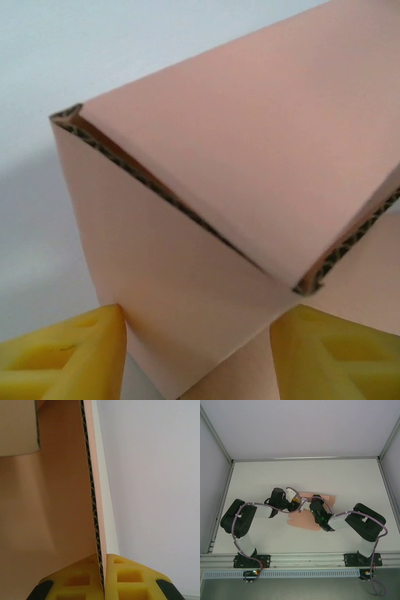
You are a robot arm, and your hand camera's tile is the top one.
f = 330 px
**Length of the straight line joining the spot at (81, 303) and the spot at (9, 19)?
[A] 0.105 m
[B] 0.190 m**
[B]

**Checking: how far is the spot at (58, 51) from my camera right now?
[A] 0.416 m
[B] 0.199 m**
[B]

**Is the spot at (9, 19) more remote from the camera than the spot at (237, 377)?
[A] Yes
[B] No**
[A]

